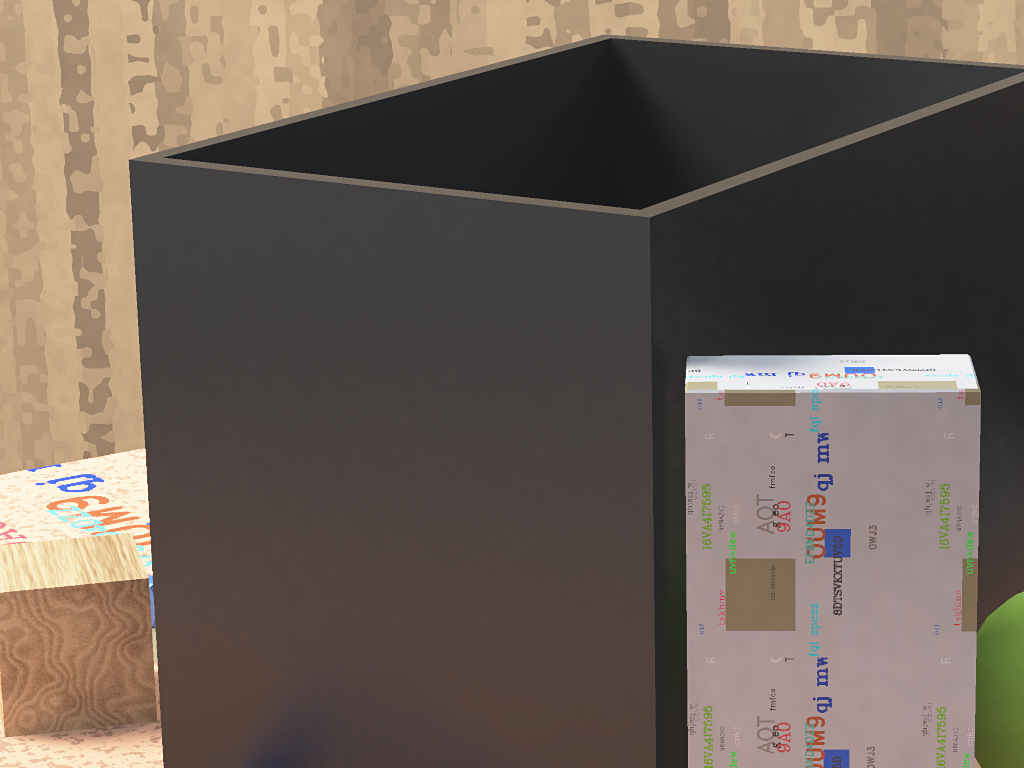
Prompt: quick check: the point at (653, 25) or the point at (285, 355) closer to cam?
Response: point at (285, 355)

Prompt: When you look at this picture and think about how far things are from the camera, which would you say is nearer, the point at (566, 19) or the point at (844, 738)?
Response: point at (844, 738)

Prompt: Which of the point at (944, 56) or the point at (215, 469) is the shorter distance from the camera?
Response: point at (215, 469)

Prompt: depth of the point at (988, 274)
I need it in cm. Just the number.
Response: 110.1

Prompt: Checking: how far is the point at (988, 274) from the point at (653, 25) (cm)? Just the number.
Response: 243.4

